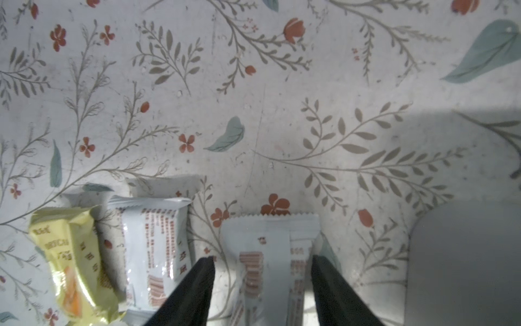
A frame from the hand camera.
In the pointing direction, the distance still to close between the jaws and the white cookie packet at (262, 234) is 9 millimeters.
